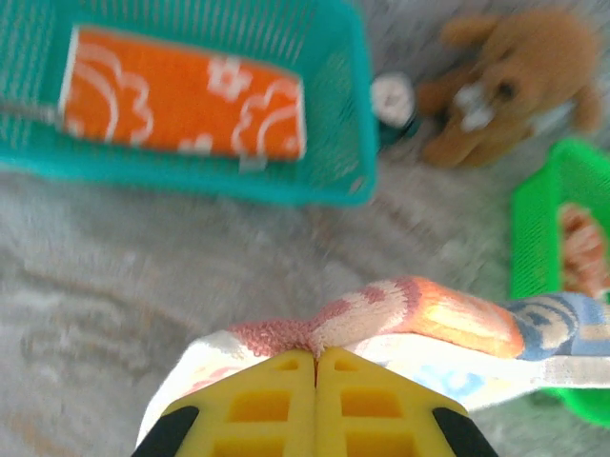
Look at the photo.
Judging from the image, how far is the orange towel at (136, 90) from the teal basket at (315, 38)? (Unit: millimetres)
It's about 219 millimetres.
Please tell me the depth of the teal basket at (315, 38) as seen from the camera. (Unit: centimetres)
Looks like 45.9 centimetres.
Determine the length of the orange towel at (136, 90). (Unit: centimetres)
It's about 24.7 centimetres long.
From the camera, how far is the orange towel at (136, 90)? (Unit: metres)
Roughly 0.392 metres from the viewpoint.
